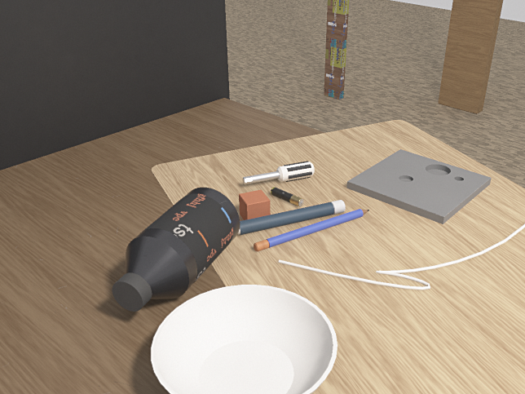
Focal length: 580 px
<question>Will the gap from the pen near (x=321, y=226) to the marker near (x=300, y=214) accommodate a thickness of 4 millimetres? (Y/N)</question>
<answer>Y</answer>
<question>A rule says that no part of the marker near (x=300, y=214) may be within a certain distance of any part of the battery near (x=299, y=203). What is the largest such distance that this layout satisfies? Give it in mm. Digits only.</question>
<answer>19</answer>
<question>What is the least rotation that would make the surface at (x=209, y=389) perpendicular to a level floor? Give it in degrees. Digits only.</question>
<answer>89</answer>
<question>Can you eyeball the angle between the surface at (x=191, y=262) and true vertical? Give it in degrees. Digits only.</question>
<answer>17</answer>
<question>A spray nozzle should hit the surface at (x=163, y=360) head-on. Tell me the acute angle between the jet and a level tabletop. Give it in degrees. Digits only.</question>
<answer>30</answer>
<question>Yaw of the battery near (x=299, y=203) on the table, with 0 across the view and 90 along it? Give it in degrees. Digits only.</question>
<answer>43</answer>
